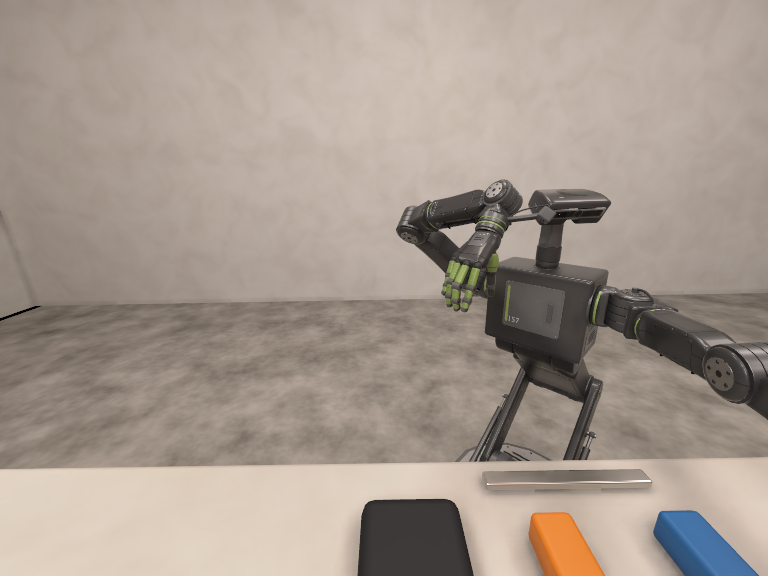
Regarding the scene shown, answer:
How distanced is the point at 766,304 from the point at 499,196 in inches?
201.35

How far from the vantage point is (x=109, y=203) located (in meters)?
3.73

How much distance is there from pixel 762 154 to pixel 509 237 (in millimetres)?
2825

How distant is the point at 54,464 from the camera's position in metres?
1.72

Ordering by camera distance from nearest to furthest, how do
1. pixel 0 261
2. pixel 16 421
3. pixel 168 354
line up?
pixel 16 421 → pixel 168 354 → pixel 0 261

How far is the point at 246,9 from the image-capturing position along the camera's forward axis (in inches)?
125.00

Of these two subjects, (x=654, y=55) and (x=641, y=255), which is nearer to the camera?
(x=654, y=55)

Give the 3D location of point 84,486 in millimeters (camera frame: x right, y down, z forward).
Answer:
(-640, 424, 696)

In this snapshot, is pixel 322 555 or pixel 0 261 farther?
pixel 0 261

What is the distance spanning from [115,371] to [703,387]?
434.8 cm

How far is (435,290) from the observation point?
13.277 ft

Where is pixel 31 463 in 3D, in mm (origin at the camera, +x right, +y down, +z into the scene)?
(-1867, 930, 1726)

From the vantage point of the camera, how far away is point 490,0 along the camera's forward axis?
10.355ft

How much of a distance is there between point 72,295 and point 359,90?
426.8 cm

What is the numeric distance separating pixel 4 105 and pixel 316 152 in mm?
3281

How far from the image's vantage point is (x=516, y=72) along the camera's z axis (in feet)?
10.96

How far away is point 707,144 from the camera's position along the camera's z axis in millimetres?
3547

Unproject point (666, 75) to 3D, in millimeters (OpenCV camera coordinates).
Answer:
(2904, -2184, 3349)

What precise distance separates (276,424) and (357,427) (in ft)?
1.62

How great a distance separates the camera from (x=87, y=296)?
4064mm

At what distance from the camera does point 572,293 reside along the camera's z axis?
2.792 feet

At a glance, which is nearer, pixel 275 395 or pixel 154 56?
pixel 275 395

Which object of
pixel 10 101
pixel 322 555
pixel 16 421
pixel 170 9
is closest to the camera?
pixel 322 555
